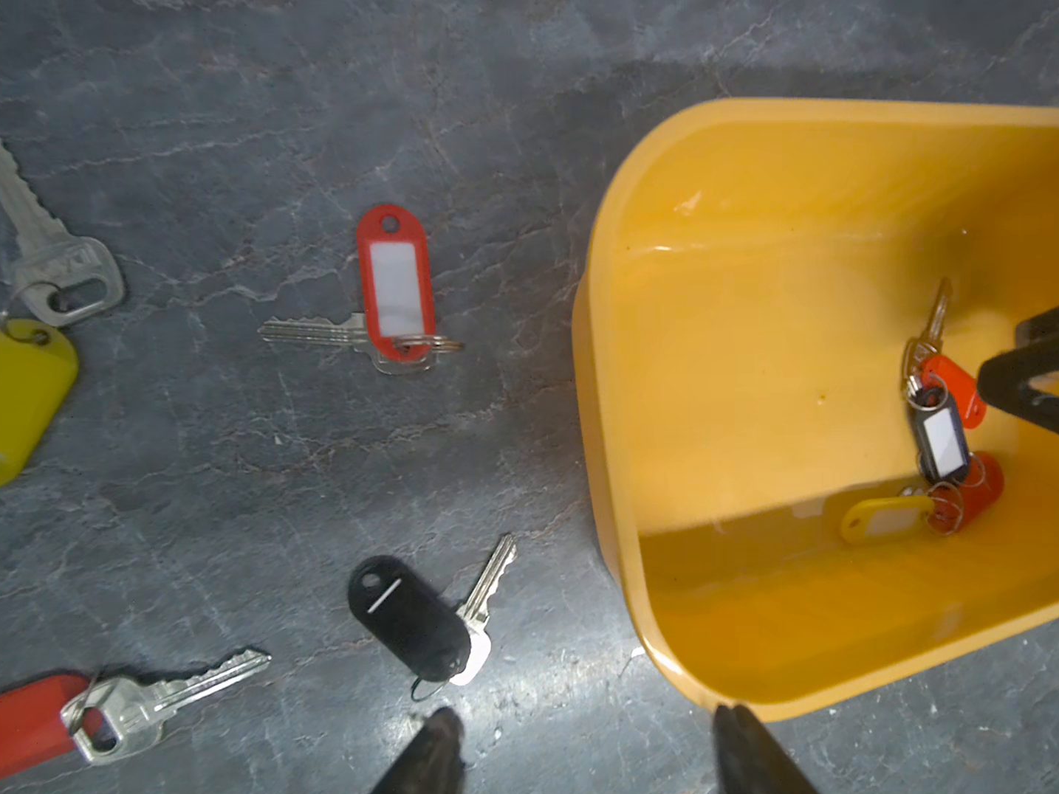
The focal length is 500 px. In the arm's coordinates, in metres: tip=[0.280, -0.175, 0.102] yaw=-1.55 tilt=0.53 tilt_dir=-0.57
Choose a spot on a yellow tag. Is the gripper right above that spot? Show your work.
Yellow tag: pixel (4, 398)
Spot straight below the gripper: (509, 583)
Offset right in the picture ≈ -0.142 m
Offset up in the picture ≈ 0.064 m
Picture right, in the arm's axes = (cos(yaw), sin(yaw)) = (cos(-1.55), sin(-1.55)) = (0.021, -1.000)
Picture up, in the arm's axes = (-sin(yaw), cos(yaw)) = (1.000, 0.021)
Move = offset right × picture right + offset up × picture up = -0.142 × (0.021, -1.000) + 0.064 × (1.000, 0.021) = (0.061, 0.143) m
Goal = tip + move = (0.280, -0.175) + (0.061, 0.143) = (0.341, -0.032) m
Distance to move = √(0.061² + 0.143²) = 0.155 m
Lined up (within 0.02 m)? 0.155 ≥ 0.02, so no
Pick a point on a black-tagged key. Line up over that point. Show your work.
Black-tagged key: pixel (393, 601)
Spot straight below the gripper: (509, 583)
Offset right in the picture ≈ -0.040 m
Offset up in the picture ≈ -0.001 m
Picture right, in the arm's axes = (cos(yaw), sin(yaw)) = (cos(-1.55), sin(-1.55)) = (0.021, -1.000)
Picture up, in the arm's axes = (-sin(yaw), cos(yaw)) = (1.000, 0.021)
Move = offset right × picture right + offset up × picture up = -0.040 × (0.021, -1.000) + (-0.001) × (1.000, 0.021) = (-0.002, 0.040) m
Goal = tip + move = (0.280, -0.175) + (-0.002, 0.040) = (0.278, -0.135) m
Distance to move = √((-0.002)² + 0.040²) = 0.040 m
Lined up already (within 0.02 m)? 0.040 ≥ 0.02, so no
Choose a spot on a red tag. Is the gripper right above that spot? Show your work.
Red tag: pixel (393, 256)
Spot straight below the gripper: (509, 583)
Offset right in the picture ≈ -0.039 m
Offset up in the picture ≈ 0.110 m
Picture right, in the arm's axes = (cos(yaw), sin(yaw)) = (cos(-1.55), sin(-1.55)) = (0.021, -1.000)
Picture up, in the arm's axes = (-sin(yaw), cos(yaw)) = (1.000, 0.021)
Move = offset right × picture right + offset up × picture up = -0.039 × (0.021, -1.000) + 0.110 × (1.000, 0.021) = (0.109, 0.041) m
Goal = tip + move = (0.280, -0.175) + (0.109, 0.041) = (0.389, -0.134) m
Distance to move = √(0.109² + 0.041²) = 0.116 m
Lined up (within 0.02 m)? 0.116 ≥ 0.02, so no
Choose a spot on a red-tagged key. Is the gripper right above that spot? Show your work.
Red-tagged key: pixel (944, 373)
Spot straight below the gripper: (509, 583)
Offset right in the picture ≈ 0.205 m
Offset up in the picture ≈ 0.078 m
Picture right, in the arm's axes = (cos(yaw), sin(yaw)) = (cos(-1.55), sin(-1.55)) = (0.021, -1.000)
Picture up, in the arm's axes = (-sin(yaw), cos(yaw)) = (1.000, 0.021)
Move = offset right × picture right + offset up × picture up = 0.205 × (0.021, -1.000) + 0.078 × (1.000, 0.021) = (0.082, -0.203) m
Goal = tip + move = (0.280, -0.175) + (0.082, -0.203) = (0.362, -0.378) m
Distance to move = √(0.082² + (-0.203)²) = 0.219 m
Lined up (within 0.02 m)? 0.219 ≥ 0.02, so no
